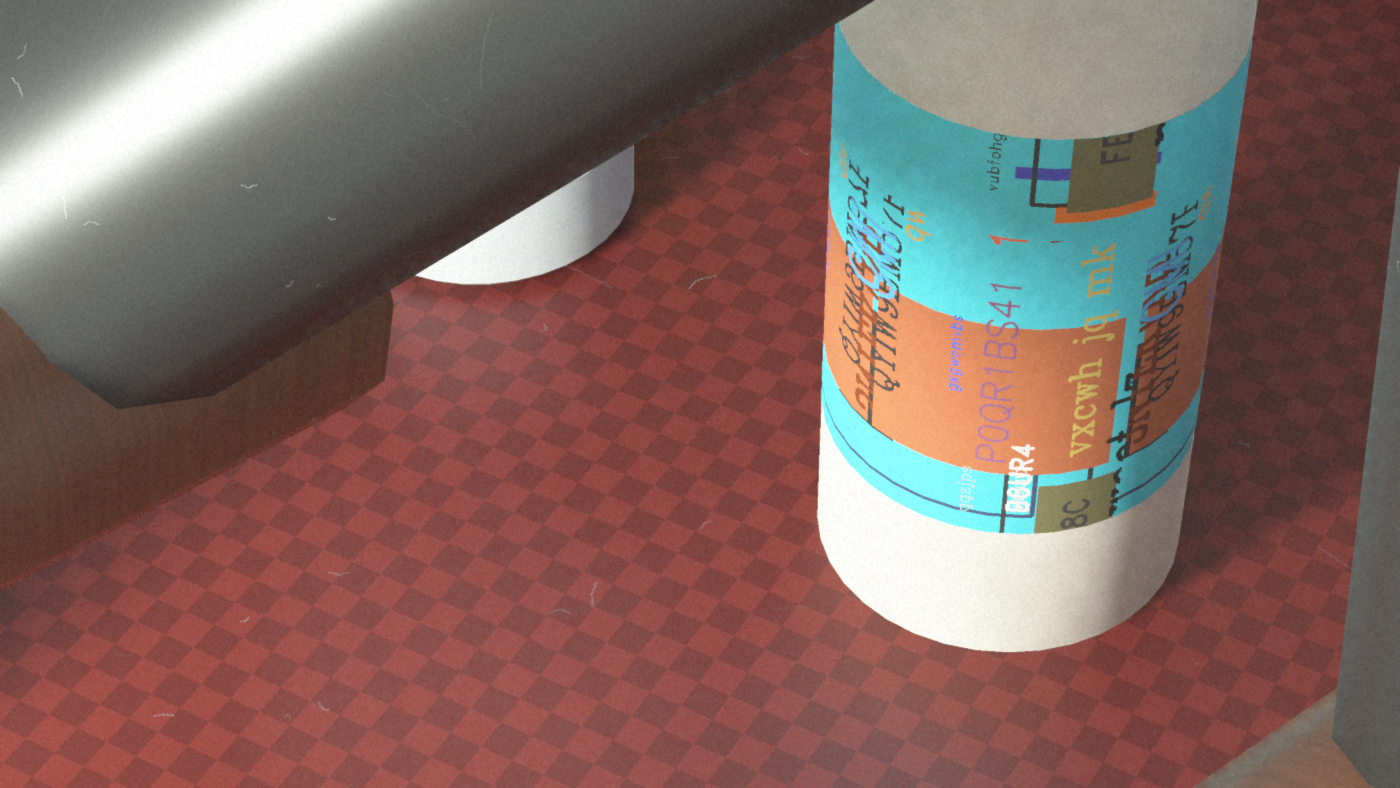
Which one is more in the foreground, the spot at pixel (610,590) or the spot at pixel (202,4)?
the spot at pixel (202,4)
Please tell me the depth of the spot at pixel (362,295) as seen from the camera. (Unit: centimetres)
47 centimeters
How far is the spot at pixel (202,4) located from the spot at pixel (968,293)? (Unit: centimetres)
29 centimeters
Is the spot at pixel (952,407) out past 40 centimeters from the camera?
yes
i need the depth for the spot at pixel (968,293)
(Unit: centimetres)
70 centimeters
